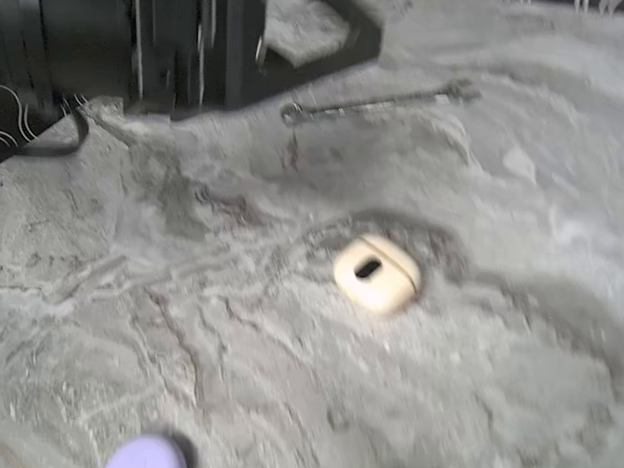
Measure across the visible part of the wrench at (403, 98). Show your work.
True size ≈ 18.0 cm
Edges: (281, 115), (476, 88)
Apparent size = sqrt((476 - 281)^2 + (115 - 88)^2) = 197 px
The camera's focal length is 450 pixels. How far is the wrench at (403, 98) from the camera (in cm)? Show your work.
Depth = focal length * true size / apparent size = 450 * 18.0 / 197 = 41.1 cm
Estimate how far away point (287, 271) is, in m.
0.330
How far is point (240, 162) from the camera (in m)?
0.413
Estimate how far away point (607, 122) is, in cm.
34.6
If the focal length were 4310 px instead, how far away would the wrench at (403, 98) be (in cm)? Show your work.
Depth = focal length * true size / apparent size = 4310 * 18.0 / 197 = 393.8 cm
